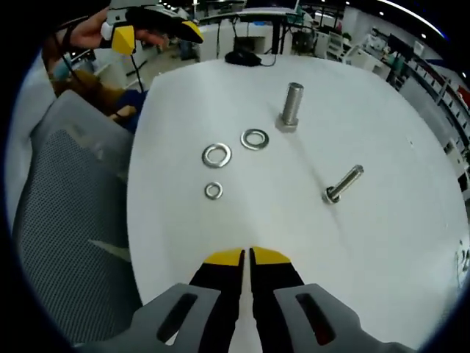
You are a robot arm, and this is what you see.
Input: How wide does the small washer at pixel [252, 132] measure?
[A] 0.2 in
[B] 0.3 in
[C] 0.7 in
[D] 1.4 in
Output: D
